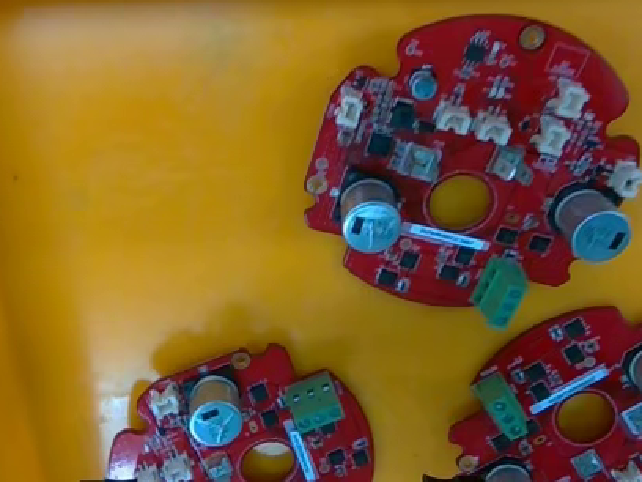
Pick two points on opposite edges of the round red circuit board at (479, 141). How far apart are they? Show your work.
Physical size: about 8.9 cm
Edge pixels: (411, 298), (532, 21)
Size in the image = sqrt((532 - 411)^2 + (298 - 21)^2) = 302 px
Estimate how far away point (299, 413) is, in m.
0.199
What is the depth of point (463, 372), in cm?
20.9
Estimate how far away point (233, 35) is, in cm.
17.1
